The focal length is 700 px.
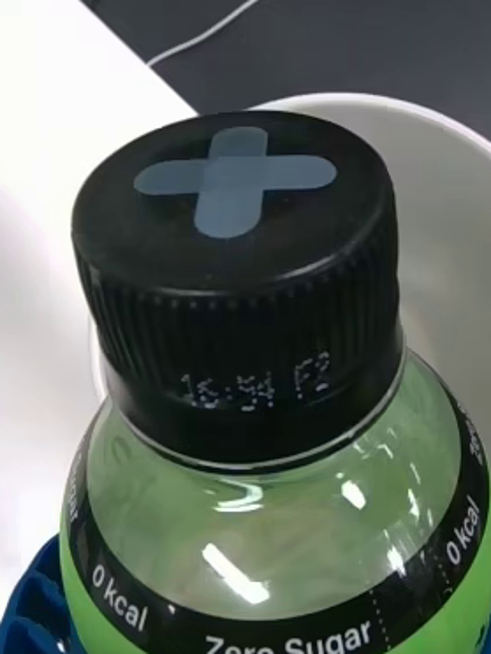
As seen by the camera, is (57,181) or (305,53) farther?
(305,53)

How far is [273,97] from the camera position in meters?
1.368

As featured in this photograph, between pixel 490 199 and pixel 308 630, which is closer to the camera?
pixel 308 630

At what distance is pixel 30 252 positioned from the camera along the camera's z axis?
559 mm

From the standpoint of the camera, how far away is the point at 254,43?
139.8 cm

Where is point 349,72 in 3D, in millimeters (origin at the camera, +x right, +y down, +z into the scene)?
(208, -511, 1357)

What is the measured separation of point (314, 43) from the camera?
54.38 inches

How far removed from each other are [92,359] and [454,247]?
28.7cm

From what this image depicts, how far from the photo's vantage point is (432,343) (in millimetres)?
462

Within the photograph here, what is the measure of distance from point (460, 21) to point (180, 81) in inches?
22.93

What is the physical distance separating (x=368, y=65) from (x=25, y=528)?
3.769ft

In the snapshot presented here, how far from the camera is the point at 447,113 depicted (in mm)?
1314

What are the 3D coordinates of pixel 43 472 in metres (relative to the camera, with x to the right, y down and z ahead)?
(-0.148, 0.106, 0.523)

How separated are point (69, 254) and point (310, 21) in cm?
105.0

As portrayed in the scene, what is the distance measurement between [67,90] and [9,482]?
320mm

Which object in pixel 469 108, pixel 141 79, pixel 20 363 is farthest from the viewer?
pixel 469 108

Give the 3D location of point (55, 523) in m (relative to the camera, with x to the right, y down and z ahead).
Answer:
(-0.137, 0.142, 0.516)

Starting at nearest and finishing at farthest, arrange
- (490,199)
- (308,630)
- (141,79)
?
(308,630) < (490,199) < (141,79)

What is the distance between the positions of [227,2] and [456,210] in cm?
125.9

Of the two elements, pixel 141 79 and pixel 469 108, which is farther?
pixel 469 108

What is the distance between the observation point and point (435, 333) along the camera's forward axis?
0.453 metres

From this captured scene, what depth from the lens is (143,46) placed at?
4.695 ft

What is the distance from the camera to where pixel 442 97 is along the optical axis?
1323mm
